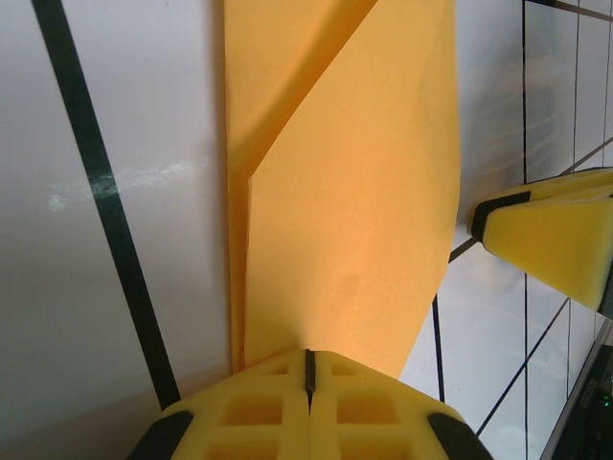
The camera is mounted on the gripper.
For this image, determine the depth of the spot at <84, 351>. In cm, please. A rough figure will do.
6 centimetres
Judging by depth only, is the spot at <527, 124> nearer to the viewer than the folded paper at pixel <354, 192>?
no
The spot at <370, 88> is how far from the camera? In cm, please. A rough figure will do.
10 centimetres
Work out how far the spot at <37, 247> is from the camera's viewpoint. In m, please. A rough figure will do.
0.06 metres
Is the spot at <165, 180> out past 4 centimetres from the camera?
yes
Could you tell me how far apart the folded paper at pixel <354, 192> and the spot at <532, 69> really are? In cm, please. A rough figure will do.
16 centimetres
